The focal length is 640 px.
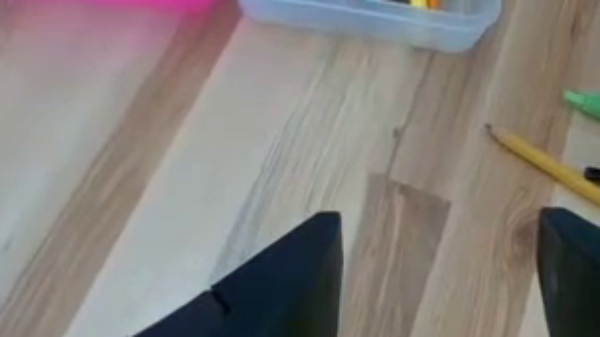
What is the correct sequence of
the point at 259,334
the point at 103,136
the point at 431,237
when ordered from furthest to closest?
the point at 103,136 > the point at 431,237 > the point at 259,334

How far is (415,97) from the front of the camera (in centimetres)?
31.2

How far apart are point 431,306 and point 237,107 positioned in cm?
13.0

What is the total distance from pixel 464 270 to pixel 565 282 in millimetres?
194

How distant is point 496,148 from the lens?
0.300 meters

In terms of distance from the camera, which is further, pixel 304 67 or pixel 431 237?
pixel 304 67

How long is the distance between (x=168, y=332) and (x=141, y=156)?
24.5 cm

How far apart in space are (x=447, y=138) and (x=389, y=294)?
80 millimetres

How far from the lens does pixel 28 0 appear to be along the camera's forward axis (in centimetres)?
34.2

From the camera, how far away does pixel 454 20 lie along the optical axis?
0.979 feet

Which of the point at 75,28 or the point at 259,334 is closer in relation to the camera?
the point at 259,334

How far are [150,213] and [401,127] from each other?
121 mm

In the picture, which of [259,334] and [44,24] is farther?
[44,24]

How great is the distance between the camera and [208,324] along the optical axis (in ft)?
0.229

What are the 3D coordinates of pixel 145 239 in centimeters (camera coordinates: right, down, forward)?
(-6.6, 3.0, 29.0)

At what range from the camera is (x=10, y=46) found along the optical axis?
1.087 ft

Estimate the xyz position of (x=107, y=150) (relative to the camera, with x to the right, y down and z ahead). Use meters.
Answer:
(-0.087, -0.009, 0.307)

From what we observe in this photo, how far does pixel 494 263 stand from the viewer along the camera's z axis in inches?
10.97

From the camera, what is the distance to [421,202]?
11.47 inches

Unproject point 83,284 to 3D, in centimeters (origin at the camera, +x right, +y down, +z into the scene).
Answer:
(-8.9, 4.8, 28.4)

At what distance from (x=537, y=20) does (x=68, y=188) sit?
0.813ft

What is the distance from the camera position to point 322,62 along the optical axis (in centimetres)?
32.2

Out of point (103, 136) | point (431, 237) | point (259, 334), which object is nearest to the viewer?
point (259, 334)
